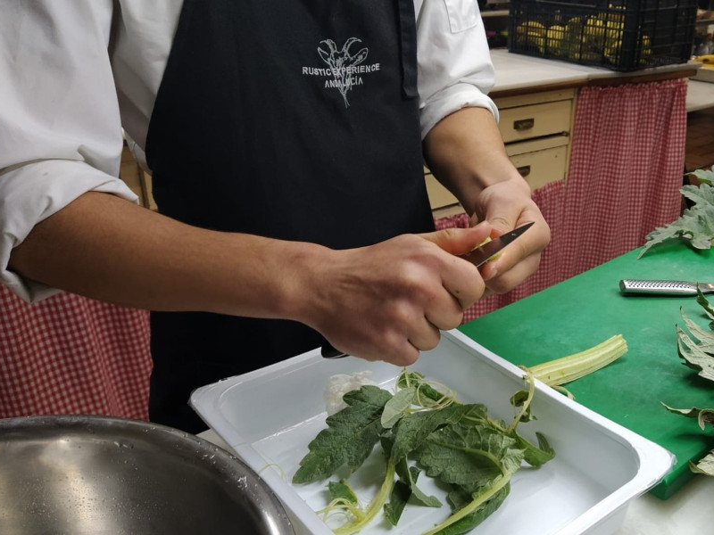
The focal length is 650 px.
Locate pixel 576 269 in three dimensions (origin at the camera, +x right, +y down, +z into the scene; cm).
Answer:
(99, 1, 295)

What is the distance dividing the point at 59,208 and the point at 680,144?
2.77 meters

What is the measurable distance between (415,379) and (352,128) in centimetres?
41

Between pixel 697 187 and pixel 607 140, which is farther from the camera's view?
pixel 607 140

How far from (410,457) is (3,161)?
576mm

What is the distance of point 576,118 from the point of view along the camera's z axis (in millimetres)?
2653

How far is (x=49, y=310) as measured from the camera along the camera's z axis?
67.2 inches

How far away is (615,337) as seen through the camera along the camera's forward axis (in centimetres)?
102

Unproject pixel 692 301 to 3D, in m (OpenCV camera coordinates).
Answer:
(0.60, 0.06, 1.17)

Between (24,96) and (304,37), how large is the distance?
40 centimetres

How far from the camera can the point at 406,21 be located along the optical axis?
1059mm

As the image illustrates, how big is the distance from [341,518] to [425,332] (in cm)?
24

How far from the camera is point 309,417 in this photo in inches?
35.8

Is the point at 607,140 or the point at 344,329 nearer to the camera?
the point at 344,329

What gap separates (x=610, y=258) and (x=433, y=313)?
8.01ft

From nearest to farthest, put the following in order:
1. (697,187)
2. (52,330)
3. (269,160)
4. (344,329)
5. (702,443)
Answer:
(344,329) → (702,443) → (269,160) → (697,187) → (52,330)

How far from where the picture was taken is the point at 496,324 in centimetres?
113

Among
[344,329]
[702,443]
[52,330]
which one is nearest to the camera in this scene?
[344,329]

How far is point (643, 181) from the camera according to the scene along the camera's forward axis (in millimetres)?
2847

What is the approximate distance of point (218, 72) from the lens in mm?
915

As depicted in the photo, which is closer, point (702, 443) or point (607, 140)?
point (702, 443)

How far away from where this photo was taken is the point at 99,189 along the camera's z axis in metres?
0.75

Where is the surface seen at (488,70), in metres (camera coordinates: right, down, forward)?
(0.25, -0.38, 1.26)
